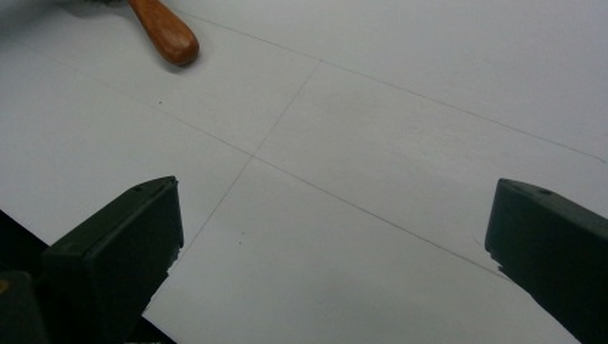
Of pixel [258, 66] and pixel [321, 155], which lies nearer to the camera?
Pixel [321, 155].
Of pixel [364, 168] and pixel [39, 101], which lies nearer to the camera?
Pixel [364, 168].
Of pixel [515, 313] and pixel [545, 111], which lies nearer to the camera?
Pixel [515, 313].
